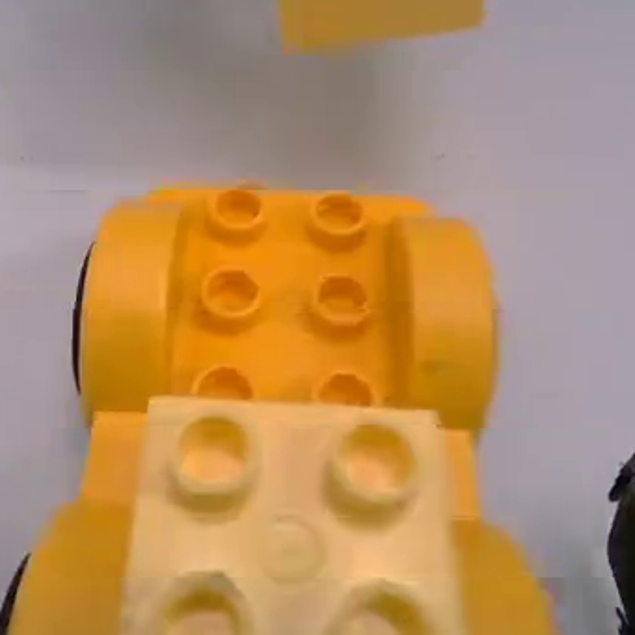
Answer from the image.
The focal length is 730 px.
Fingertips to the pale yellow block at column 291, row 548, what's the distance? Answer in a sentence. From the fingertips, the distance to the pale yellow block at column 291, row 548 comes to 1.0 in.
